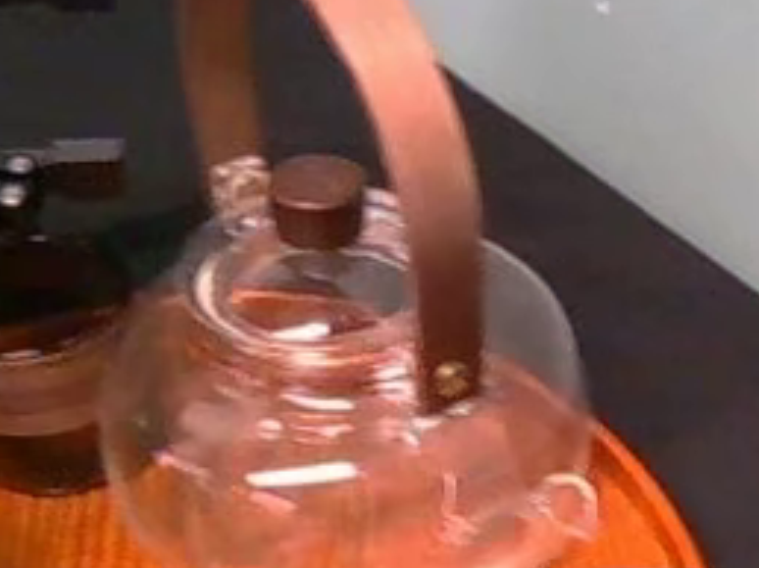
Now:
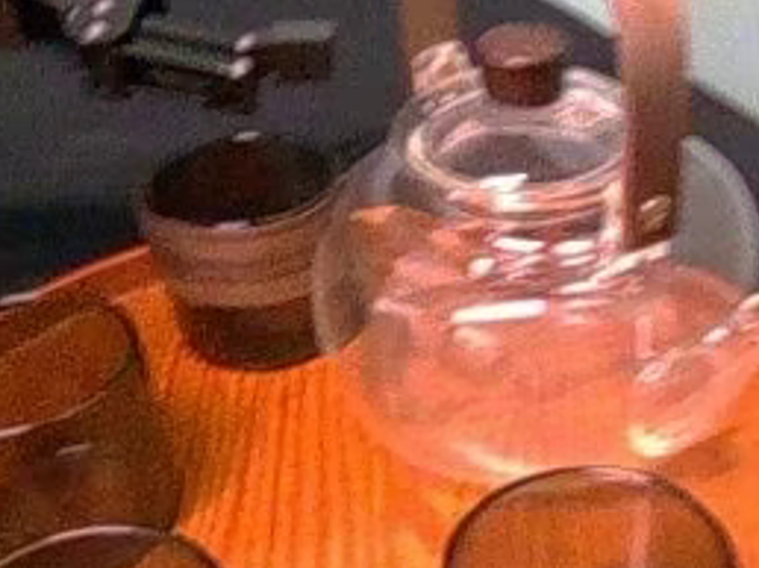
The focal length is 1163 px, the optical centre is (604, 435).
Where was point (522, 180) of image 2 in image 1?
[318, 334]
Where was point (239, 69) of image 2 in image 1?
[14, 193]
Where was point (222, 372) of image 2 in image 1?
[11, 497]
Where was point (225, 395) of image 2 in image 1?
[13, 527]
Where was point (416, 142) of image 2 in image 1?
[206, 283]
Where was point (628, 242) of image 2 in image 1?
[426, 407]
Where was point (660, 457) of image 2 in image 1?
out of view
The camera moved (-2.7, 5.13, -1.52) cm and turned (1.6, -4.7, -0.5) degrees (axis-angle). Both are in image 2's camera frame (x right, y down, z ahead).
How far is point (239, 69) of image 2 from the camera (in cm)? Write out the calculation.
Same point in image 1: (14, 193)
Lens distortion: small
With the camera's turn undone = (14, 193) rotated by (-1.6, 4.7, 0.5) degrees = (134, 230)
Shift in y = 230 - 69 = 161 px
Pixels from centre = 230 - 435 = -205 px
Depth = (focal length * move down - pixels from centre * move ahead) / shift = (1163 * 5.13 - (-205) * (-1.52)) / 161 = (5966.19 - 311.6) / 161 = 5654.59 / 161 = 35.1 cm
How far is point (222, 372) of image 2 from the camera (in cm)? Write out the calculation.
Same point in image 1: (11, 497)
Lens distortion: small
With the camera's turn undone = (11, 497) rotated by (-1.6, 4.7, 0.5) degrees = (125, 522)
Shift in y = 522 - 372 = 150 px
Pixels from centre = 522 - 435 = 87 px
Depth = (focal length * move down - pixels from centre * move ahead) / shift = (1163 * 5.13 - 87 * (-1.52)) / 150 = (5966.19 - (-132.24)) / 150 = 6098.43 / 150 = 40.7 cm
